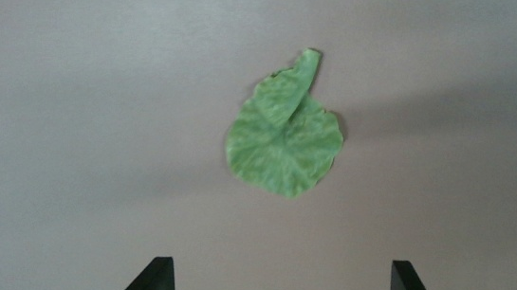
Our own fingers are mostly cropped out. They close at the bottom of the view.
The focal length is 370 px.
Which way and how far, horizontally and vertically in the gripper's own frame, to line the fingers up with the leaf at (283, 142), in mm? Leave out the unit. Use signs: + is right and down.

(-13, -41)

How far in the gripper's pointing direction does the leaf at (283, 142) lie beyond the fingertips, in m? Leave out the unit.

0.206

